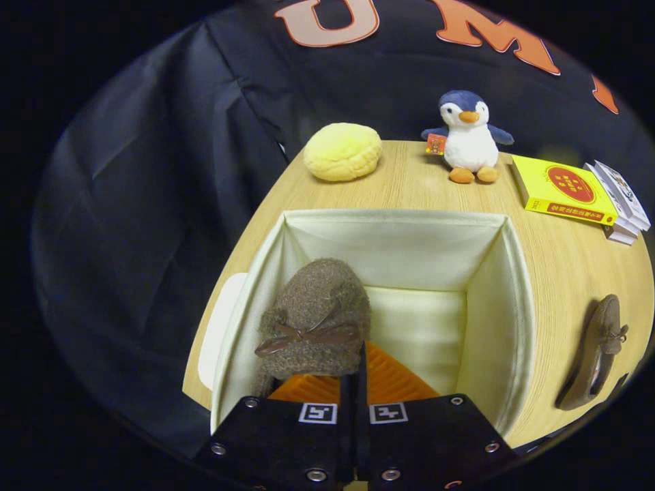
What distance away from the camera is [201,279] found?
596 mm

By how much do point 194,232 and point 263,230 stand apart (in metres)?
0.287

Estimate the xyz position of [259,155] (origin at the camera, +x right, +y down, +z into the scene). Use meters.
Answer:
(-0.259, -0.378, 0.742)

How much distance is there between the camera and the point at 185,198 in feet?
1.848

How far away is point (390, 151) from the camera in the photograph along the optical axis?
0.519 m

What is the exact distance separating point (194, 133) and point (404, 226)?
72.4 cm

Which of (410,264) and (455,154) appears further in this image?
(455,154)

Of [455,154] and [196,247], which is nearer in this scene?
[455,154]

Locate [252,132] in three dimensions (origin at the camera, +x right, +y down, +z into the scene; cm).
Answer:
(-27.8, -45.4, 66.5)

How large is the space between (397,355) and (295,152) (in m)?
0.862

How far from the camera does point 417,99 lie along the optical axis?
0.475 meters

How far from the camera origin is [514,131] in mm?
382

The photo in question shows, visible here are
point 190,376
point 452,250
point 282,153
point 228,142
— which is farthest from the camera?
point 282,153

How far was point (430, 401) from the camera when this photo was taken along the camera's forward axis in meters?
0.056

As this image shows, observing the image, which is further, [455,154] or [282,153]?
[282,153]

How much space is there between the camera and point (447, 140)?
0.360 m

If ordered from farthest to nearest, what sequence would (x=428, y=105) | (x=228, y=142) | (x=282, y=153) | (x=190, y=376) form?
(x=282, y=153) → (x=228, y=142) → (x=428, y=105) → (x=190, y=376)

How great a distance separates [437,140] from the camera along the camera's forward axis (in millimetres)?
373

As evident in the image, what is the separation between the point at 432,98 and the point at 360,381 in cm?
71.8

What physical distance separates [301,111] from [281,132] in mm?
120

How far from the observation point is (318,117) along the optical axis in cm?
69.8

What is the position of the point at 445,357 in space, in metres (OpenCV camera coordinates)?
(0.140, 0.159, 0.214)

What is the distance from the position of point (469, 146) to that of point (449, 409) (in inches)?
18.44
